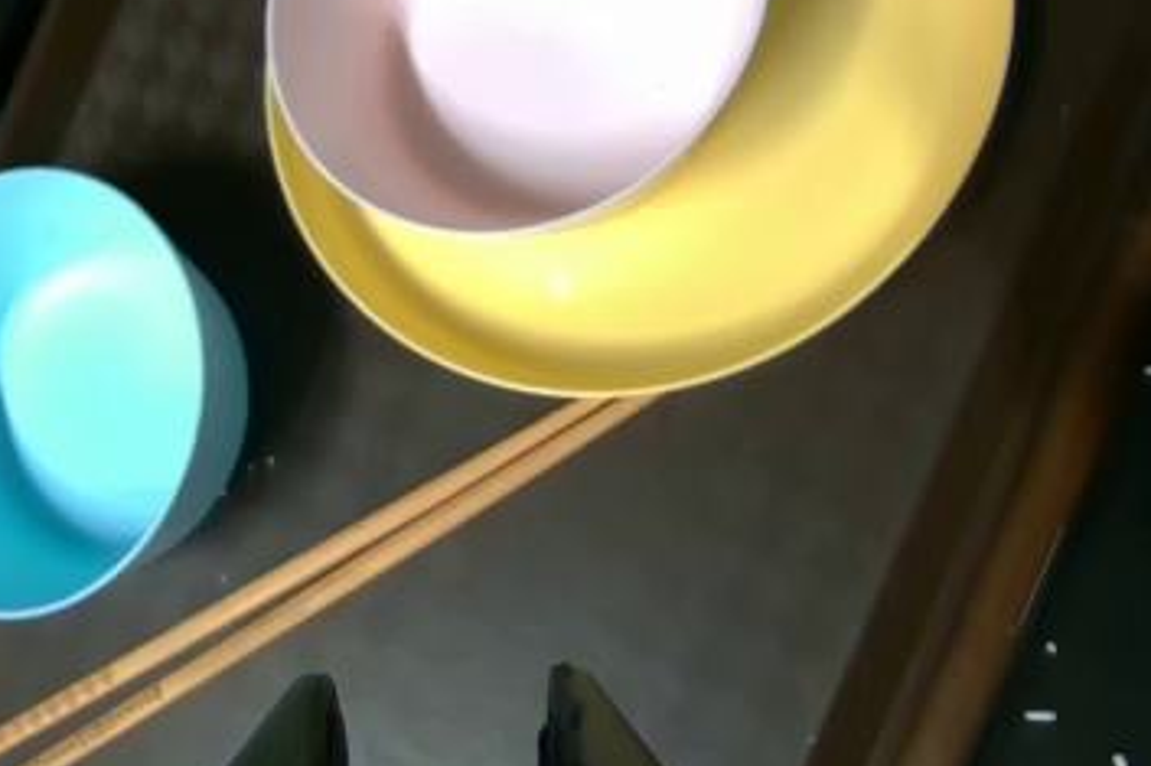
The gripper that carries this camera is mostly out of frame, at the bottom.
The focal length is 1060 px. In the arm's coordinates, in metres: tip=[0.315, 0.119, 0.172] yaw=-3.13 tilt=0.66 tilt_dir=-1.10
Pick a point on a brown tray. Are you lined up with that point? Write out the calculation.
Brown tray: pixel (732, 559)
Going straight down, the gripper lands at: (661, 623)
Gap right in the image ≈ 0.017 m
Gap up in the image ≈ 0.016 m
Image right, in the arm's axes = (cos(yaw), sin(yaw)) = (cos(-3.13), sin(-3.13)) = (-1.000, -0.012)
Image up, in the arm's axes = (-sin(yaw), cos(yaw)) = (0.012, -1.000)
Move = gap right · image right + gap up · image up = 0.017 · (-1.000, -0.012) + 0.016 · (0.012, -1.000) = (-0.017, -0.016) m
Goal = tip + move = (0.315, 0.119) + (-0.017, -0.016) = (0.298, 0.103) m
Distance to move = √((-0.017)² + (-0.016)²) = 0.023 m
Lined up (within 0.02 m)? 0.023 ≥ 0.02, so no
